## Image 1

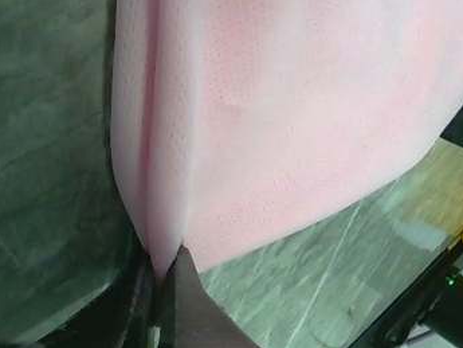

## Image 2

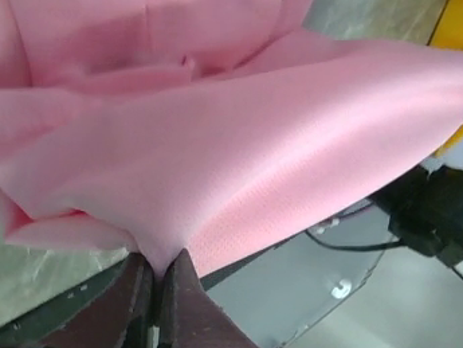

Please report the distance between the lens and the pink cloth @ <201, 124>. approximately 17.4 centimeters
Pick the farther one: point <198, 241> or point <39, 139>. point <39, 139>
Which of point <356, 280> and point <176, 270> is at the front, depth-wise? point <176, 270>
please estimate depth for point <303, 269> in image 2 approximately 73.1 centimeters
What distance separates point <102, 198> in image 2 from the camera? approximately 15.2 centimeters
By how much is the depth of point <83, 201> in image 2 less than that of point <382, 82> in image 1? 2.7 centimeters
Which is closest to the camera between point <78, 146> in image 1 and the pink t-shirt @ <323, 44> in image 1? point <78, 146> in image 1
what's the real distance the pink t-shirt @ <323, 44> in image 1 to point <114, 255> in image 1 approximately 8.1 centimeters
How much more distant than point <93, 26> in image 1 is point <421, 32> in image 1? approximately 8.8 centimeters
